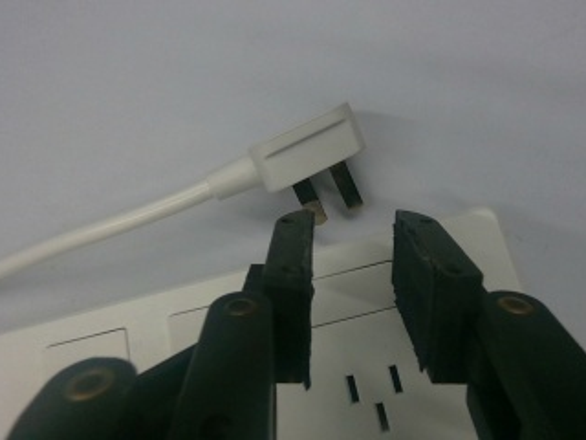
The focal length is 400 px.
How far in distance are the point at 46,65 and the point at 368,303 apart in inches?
7.27

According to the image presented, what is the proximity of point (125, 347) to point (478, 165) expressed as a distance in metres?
0.135

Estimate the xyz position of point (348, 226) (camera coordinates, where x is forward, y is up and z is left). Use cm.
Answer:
(14.7, -0.2, -2.1)

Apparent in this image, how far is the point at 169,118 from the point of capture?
0.566 feet

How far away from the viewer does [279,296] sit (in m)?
0.073

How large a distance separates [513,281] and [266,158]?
0.262 feet

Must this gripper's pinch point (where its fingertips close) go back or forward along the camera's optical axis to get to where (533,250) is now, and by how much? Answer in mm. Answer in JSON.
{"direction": "forward", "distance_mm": 19}

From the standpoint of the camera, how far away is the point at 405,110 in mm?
150

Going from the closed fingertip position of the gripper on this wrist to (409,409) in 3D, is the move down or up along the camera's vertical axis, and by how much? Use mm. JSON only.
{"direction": "down", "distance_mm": 46}

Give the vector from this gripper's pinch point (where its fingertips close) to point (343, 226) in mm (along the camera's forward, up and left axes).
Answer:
(35, 4, -3)

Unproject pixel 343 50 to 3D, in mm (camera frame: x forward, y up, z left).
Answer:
(161, 69, -21)

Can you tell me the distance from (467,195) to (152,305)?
114 millimetres

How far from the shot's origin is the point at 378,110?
15.3 centimetres

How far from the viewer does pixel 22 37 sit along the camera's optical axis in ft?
0.652

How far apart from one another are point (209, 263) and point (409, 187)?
8.1cm

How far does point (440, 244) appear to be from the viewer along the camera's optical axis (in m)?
0.079

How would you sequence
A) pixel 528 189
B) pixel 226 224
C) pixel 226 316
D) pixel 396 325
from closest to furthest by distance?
pixel 226 316
pixel 396 325
pixel 528 189
pixel 226 224

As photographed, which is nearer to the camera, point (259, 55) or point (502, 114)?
point (502, 114)

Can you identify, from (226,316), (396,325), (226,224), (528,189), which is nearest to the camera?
(226,316)

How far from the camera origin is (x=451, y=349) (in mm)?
72

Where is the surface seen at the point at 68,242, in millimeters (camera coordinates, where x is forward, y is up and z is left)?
(144, -8, 78)

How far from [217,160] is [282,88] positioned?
0.040m

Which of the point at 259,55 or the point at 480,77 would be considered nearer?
the point at 480,77

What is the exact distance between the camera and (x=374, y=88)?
155 mm

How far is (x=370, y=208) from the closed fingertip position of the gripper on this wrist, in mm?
39

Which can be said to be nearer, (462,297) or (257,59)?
(462,297)

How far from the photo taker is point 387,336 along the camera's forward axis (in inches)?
4.45
